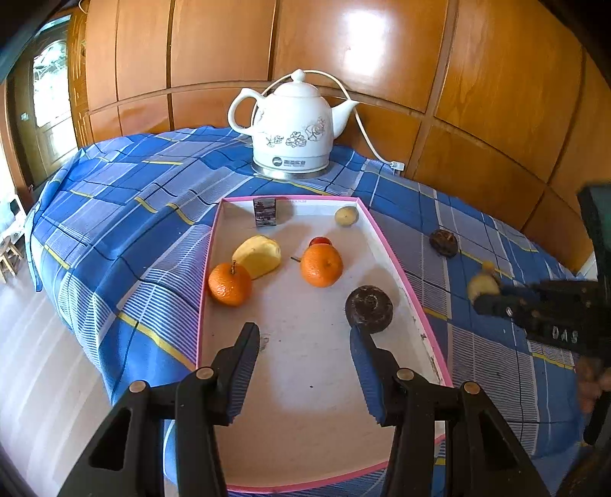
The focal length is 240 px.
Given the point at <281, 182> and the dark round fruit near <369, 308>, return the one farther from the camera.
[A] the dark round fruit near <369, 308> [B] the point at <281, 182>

B

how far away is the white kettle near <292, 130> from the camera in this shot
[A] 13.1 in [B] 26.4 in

A

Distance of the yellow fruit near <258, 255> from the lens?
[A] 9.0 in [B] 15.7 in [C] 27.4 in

A

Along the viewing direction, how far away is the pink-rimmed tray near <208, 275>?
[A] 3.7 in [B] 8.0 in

B

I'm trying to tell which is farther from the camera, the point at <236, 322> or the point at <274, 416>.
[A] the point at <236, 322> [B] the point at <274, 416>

A

